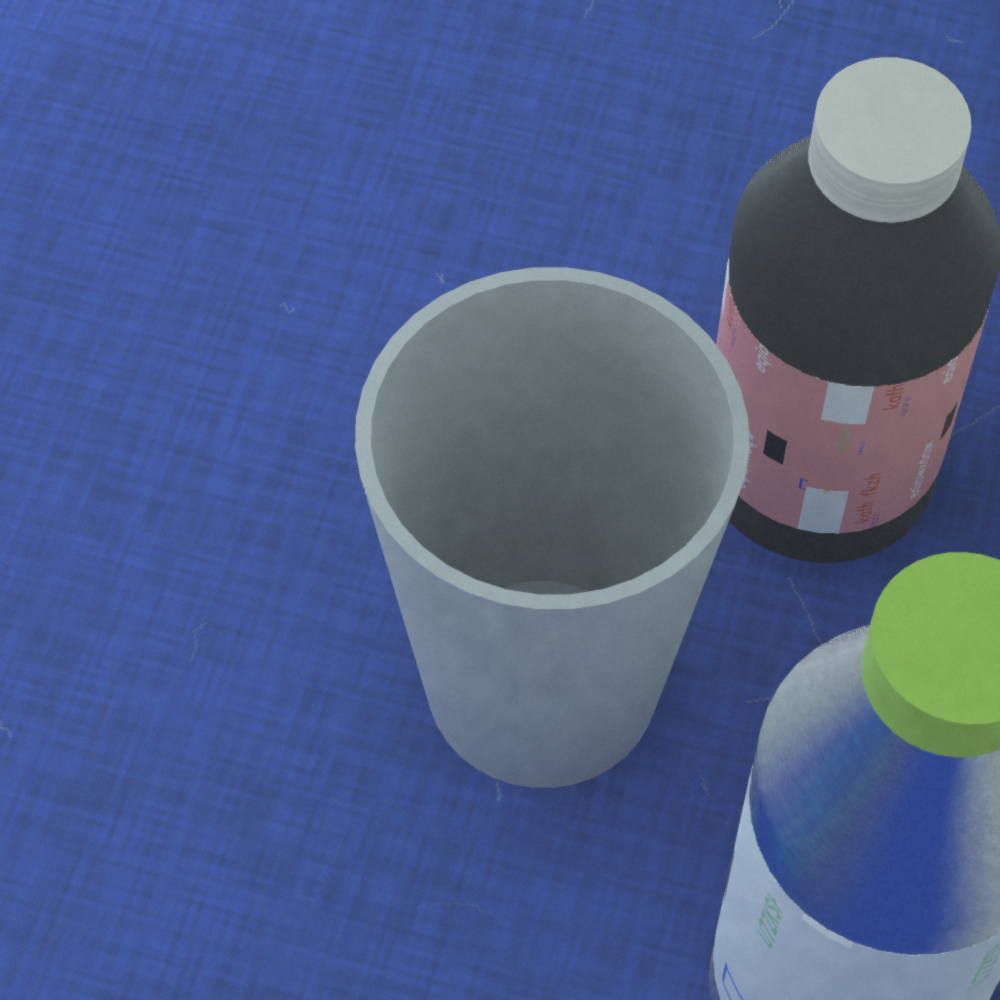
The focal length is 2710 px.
[request] Which of the point at <313, 253> or the bottle seen at <857, 312> is the shorter distance from the camera?
[reply] the bottle seen at <857, 312>
[request] Which of the point at <812, 644> or the point at <421, 359> is the shorter distance from the camera?
[reply] the point at <421, 359>
[request] Quick one: depth of the cup seen at <549, 495>? Measure in inches.
[reply] 23.2 inches
[request] What's the distance from my viewpoint to the point at <638, 990>? Measure in inches.
[reply] 22.7 inches
[request] What is the true 3D distance from the bottle seen at <857, 312> to the cup seen at <549, 495>? Measure in inches.
[reply] 3.4 inches
[request] Straight-line distance, the point at <473, 457> to the point at <313, 253>? Measure in inches.
[reply] 4.6 inches
[request] Camera-to-point at <740, 514> range? Measure in inches.
[reply] 24.5 inches
